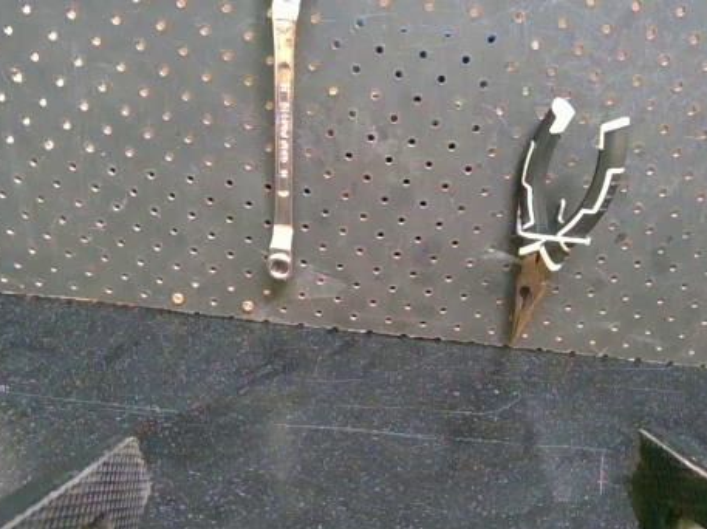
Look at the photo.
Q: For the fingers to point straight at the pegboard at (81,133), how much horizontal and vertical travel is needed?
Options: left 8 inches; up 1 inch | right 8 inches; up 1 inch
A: left 8 inches; up 1 inch
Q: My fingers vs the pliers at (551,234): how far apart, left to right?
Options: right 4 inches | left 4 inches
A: right 4 inches
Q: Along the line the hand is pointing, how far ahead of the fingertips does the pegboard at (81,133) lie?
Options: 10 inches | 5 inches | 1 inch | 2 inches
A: 10 inches
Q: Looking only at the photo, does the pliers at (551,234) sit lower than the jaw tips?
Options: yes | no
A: no
